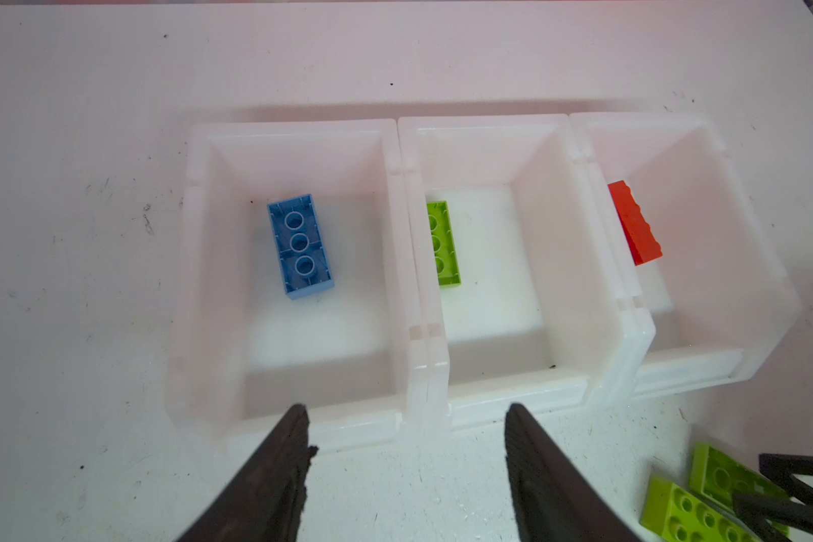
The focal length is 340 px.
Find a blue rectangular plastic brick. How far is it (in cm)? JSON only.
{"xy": [304, 266], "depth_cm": 23.7}
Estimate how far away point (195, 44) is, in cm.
31.0
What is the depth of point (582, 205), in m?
0.220
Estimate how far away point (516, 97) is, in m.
0.343
